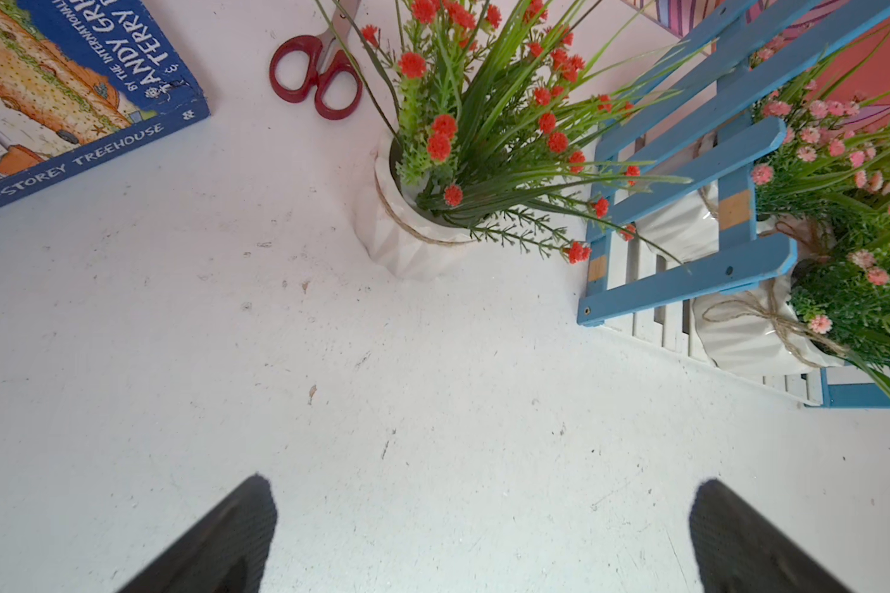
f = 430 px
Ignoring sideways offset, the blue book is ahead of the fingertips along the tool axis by 7 inches.
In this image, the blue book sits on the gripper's left.
